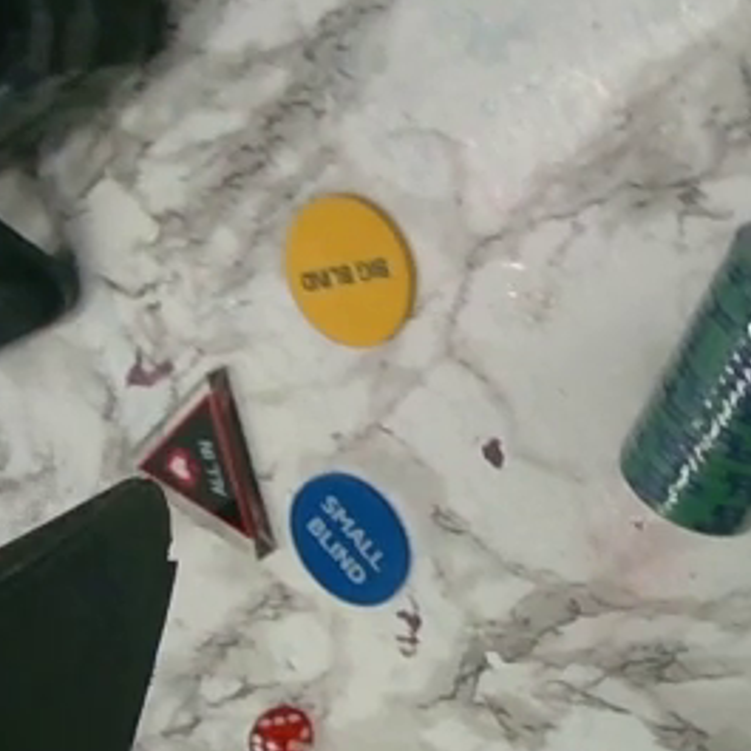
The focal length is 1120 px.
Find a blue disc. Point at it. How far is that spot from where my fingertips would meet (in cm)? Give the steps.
Where the fingertips would meet: pixel (494, 499), depth ≈ 14.9 cm
Blue disc: pixel (349, 542), depth ≈ 37.9 cm
Ahead = object depth - fingertip depth = 37.9 - 14.9 = 23.0 cm
Right of the fingertips ≈ -5.8 cm
Down from the fingertips ≈ 4.5 cm
Distance = sqrt(ahead^2 + right^2 + down^2) = sqrt(23.0^2 + (-5.8)^2 + 4.5^2) = 24.1 cm
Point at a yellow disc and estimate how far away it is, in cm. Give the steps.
Pixel: (349, 273)
Edge pixels: (348, 196), (348, 344)
Apparent span = 344 - 196 = 148 px
Actual span ≈ 4.7 cm
Depth = focal length * actual span / apparent span = 1120 * 4.7 / 148 = 35.6 cm
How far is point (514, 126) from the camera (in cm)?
30.3
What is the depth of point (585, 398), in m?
0.320
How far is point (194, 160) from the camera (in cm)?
36.3
